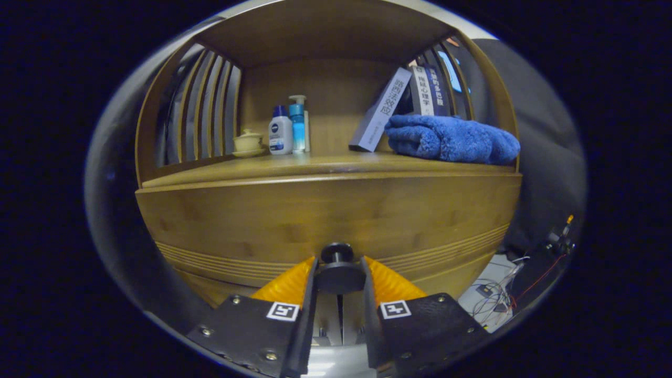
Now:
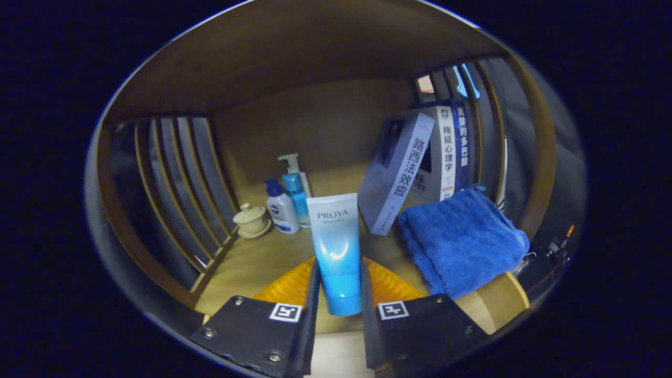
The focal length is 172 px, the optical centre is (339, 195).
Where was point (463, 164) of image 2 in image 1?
[439, 103]
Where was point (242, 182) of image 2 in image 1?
[251, 118]
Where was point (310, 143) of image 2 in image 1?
[316, 93]
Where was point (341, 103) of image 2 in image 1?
[346, 69]
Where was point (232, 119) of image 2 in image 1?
[256, 72]
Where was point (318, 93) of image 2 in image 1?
[330, 61]
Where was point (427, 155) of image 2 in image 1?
[410, 100]
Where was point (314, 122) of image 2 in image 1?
[323, 79]
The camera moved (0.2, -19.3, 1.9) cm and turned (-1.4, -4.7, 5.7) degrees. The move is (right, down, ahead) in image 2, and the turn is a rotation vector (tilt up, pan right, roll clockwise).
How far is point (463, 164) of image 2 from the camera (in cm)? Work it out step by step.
Same point in image 1: (439, 103)
Lens distortion: too large to triangulate
Estimated depth ≈ 24.2 cm
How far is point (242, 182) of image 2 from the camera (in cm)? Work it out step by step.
Same point in image 1: (251, 118)
Lens distortion: too large to triangulate
Estimated depth ≈ 40.0 cm
